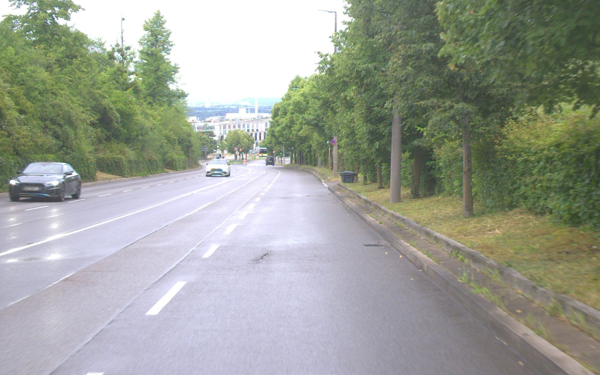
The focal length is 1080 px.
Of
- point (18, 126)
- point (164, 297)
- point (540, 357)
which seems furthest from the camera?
point (18, 126)

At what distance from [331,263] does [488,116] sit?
194 inches

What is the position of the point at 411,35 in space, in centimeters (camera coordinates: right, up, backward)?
(231, 311, -2227)

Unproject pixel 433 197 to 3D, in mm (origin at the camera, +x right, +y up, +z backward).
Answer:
(3611, -278, -29082)

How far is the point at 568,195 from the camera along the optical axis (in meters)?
15.9

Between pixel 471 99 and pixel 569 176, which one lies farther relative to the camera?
pixel 471 99

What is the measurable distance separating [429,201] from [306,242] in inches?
322

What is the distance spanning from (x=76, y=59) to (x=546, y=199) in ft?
176

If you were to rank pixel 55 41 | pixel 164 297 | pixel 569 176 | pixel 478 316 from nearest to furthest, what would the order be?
pixel 478 316
pixel 164 297
pixel 569 176
pixel 55 41

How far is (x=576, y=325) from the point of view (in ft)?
29.3

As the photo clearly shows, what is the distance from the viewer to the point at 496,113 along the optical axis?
852 inches

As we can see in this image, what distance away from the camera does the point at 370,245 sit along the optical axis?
64.3 ft

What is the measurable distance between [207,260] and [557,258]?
19.4 feet

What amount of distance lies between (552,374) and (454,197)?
19396 millimetres

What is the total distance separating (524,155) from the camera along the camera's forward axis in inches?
721

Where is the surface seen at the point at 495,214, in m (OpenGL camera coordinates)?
(3.71, -0.51, -20.46)

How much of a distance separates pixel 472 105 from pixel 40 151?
1286 inches

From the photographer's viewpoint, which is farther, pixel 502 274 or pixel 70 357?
pixel 502 274

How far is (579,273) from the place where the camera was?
10.7 meters

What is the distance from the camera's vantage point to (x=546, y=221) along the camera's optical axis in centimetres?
1688

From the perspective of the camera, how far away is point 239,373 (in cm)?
782

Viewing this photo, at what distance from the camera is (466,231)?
59.2 ft

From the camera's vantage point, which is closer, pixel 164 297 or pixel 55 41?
pixel 164 297
